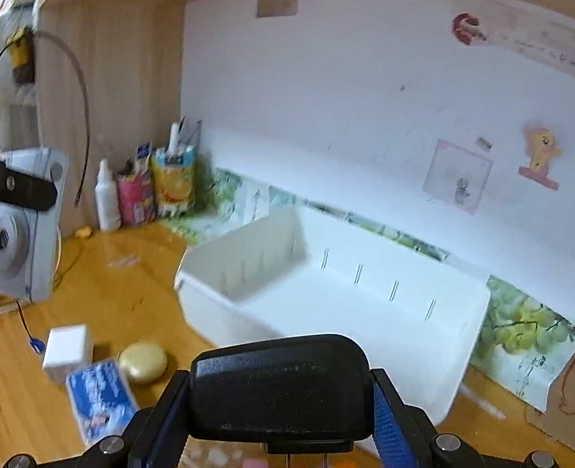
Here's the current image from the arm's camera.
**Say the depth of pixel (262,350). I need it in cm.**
10.5 cm

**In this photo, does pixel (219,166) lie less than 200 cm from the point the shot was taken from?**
yes

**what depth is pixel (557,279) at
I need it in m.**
0.305 m

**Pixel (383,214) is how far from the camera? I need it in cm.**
45.0 cm

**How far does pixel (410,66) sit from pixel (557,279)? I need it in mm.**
303 mm

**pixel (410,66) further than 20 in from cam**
no

